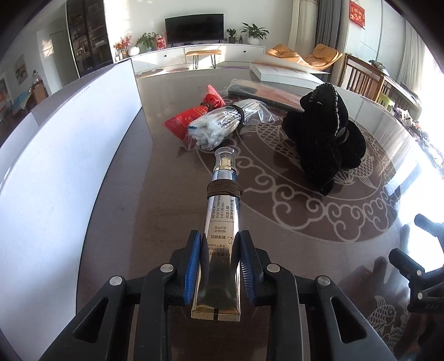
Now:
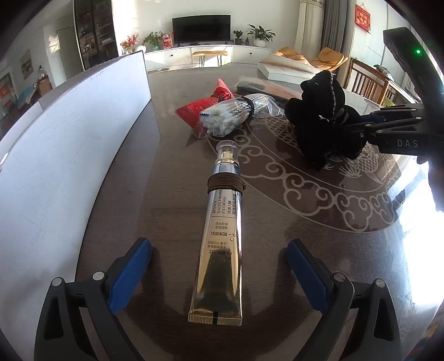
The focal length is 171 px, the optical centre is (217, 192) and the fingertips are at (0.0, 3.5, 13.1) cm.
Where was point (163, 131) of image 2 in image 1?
[154, 141]
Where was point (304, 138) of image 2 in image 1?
[304, 155]
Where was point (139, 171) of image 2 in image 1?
[131, 186]
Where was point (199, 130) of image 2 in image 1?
[188, 142]
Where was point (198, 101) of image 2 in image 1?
[187, 111]
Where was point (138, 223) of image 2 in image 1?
[132, 241]
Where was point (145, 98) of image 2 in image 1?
[136, 108]
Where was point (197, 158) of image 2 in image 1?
[188, 171]
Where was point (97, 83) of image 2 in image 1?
[89, 94]
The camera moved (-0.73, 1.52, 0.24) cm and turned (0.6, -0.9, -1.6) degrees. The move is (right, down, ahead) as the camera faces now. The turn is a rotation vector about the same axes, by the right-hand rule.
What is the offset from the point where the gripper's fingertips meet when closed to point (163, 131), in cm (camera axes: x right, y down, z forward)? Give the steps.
Match in image 1: (154, 141)
Lens distortion: too large to triangulate
Estimated depth ≈ 20.4 cm
Right of the camera ≈ -7.0 cm
Down from the camera ≈ -7.9 cm
Offset = (right, down, depth) - fingertips = (-7.0, -7.9, 20.4) - (0.0, 3.5, 13.1) = (-7.0, -11.4, 7.3) cm
Between the fingers? no
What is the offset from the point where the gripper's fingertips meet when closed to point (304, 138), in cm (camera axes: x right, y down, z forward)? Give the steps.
Match in image 1: (304, 155)
Lens distortion: too large to triangulate
Estimated depth ≈ 15.7 cm
Right of the camera ≈ 9.2 cm
Down from the camera ≈ -5.7 cm
Offset = (right, down, depth) - fingertips = (9.2, -5.7, 15.7) - (0.0, 3.5, 13.1) = (9.2, -9.2, 2.6) cm
Between the fingers? no
